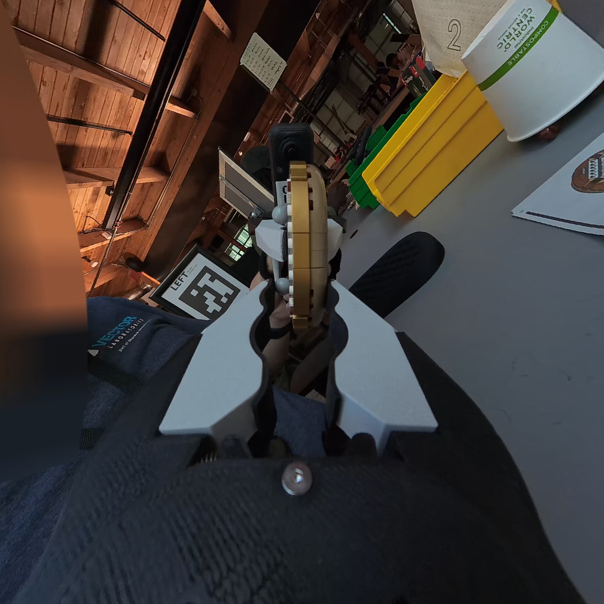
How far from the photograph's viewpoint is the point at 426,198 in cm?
42.9

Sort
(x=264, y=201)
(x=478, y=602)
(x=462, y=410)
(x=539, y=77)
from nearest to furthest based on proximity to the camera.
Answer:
(x=478, y=602), (x=462, y=410), (x=539, y=77), (x=264, y=201)

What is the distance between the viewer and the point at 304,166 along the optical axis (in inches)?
5.00

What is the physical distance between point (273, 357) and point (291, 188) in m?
0.32

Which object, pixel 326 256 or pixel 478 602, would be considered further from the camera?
pixel 326 256

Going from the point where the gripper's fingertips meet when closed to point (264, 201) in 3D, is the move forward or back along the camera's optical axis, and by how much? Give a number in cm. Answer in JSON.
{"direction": "forward", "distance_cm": 58.5}

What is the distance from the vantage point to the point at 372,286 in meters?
0.37

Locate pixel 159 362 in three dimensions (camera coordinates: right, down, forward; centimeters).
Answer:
(-16.4, 7.0, 29.2)

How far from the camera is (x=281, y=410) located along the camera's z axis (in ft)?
0.98

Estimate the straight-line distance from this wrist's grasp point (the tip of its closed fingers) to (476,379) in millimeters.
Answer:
147

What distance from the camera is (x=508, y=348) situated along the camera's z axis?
0.18 metres

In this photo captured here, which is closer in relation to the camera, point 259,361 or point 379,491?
point 379,491

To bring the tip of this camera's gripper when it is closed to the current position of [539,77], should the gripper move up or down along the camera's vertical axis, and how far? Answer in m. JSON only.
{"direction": "up", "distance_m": 0.205}

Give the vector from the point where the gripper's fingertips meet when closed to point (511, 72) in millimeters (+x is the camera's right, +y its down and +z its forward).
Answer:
(210, -216, 100)

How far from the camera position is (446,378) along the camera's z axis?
76mm

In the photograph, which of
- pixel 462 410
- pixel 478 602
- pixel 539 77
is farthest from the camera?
pixel 539 77

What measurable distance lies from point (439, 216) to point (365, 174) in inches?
10.94

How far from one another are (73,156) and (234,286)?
153.89 inches

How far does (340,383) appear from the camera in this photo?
74 mm

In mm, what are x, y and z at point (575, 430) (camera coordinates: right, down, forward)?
(135, 64, 125)

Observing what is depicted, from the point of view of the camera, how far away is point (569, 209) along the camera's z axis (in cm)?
20.2

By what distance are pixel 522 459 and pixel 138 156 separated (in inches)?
183.90

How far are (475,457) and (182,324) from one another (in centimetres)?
41.1

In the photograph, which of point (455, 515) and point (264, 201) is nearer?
point (455, 515)

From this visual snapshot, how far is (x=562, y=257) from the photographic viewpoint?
7.22 inches

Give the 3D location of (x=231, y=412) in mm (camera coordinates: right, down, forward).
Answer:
(-18, 29, 66)
